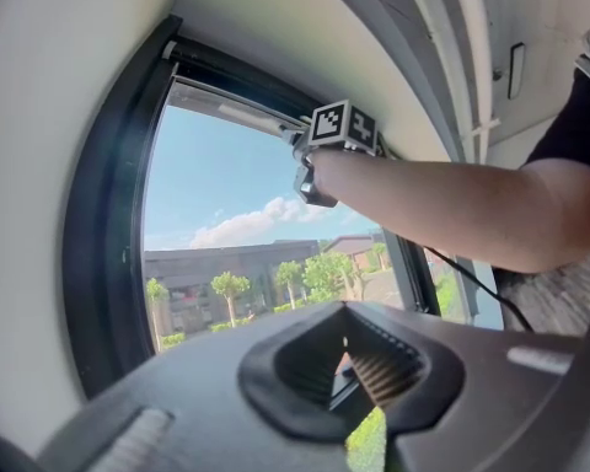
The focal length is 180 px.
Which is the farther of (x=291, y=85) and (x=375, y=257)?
(x=375, y=257)

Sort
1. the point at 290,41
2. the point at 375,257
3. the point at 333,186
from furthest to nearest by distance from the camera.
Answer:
the point at 375,257
the point at 290,41
the point at 333,186

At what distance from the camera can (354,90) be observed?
0.520 meters

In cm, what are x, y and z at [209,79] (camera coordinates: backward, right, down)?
(-31.4, -20.3, -32.4)

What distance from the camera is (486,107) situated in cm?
70.1

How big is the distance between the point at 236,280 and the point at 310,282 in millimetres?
200

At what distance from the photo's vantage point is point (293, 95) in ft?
1.399

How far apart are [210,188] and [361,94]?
0.612 meters

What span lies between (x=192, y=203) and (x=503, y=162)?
428.0 cm

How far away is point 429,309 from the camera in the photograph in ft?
1.974

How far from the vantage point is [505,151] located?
1.752 metres

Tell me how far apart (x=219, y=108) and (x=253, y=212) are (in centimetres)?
30.3

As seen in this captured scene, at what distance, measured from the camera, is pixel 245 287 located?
0.428 meters

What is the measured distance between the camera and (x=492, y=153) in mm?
1954

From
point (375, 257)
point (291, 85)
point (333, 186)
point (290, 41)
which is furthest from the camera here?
point (375, 257)

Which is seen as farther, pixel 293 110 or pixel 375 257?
pixel 375 257

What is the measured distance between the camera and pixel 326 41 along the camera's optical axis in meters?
0.342

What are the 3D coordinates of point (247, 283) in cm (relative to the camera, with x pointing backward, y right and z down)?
(-43.3, -11.0, 10.9)

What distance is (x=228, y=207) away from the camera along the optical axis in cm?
43.7

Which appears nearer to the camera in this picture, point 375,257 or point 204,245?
point 204,245

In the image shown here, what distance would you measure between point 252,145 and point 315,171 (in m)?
0.322

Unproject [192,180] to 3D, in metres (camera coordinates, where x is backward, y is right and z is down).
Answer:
(-0.394, -0.234, -0.118)

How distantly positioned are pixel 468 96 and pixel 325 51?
1138 mm
